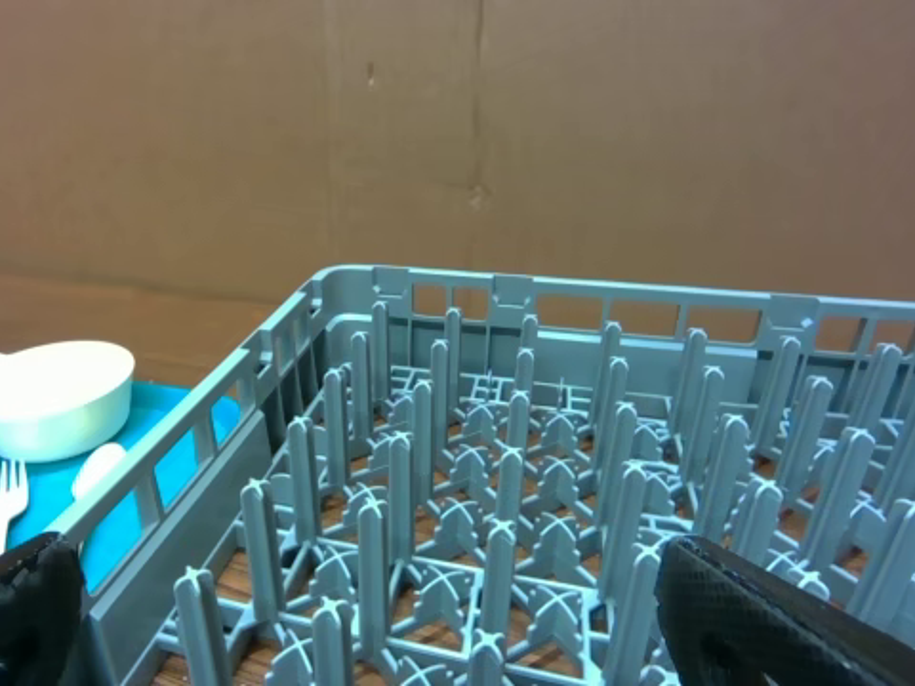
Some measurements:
Question: if the hand moves 10 centimeters straight ahead, does it still fall short of the grey dishwasher rack near (565, 498)
True or false?
Answer: True

